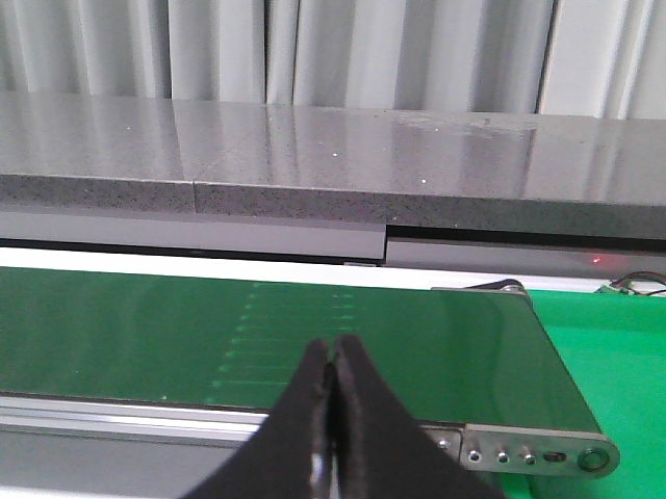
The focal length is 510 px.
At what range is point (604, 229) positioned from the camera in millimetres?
562

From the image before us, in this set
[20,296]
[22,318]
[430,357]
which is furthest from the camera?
[20,296]

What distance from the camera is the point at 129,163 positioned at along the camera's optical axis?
0.636 metres

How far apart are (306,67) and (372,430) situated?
111.5 cm

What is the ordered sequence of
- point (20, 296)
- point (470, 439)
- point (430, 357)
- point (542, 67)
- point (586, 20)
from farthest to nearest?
1. point (542, 67)
2. point (586, 20)
3. point (20, 296)
4. point (430, 357)
5. point (470, 439)

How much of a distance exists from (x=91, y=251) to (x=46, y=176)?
101 millimetres

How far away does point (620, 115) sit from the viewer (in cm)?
109.4

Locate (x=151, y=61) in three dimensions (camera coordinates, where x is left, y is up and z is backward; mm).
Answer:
(392, 387, -1136)

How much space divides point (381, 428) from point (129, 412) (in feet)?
0.827

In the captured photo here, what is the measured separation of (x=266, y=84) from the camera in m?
1.150

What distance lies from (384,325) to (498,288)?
0.121 meters

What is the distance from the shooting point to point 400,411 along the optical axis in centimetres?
8.2

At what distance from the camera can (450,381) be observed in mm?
309

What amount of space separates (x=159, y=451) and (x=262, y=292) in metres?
0.133

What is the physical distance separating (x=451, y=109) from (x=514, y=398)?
3.071 feet

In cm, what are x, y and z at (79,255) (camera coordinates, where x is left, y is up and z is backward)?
(29.5, -2.1, -60.8)

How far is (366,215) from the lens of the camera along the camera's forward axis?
0.578m

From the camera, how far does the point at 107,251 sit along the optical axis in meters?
0.627

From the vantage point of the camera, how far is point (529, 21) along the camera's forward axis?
1053mm

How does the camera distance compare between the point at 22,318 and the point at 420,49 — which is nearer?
the point at 22,318

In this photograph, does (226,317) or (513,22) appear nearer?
(226,317)

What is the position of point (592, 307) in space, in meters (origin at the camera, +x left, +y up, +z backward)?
(-0.247, -0.066, -0.485)
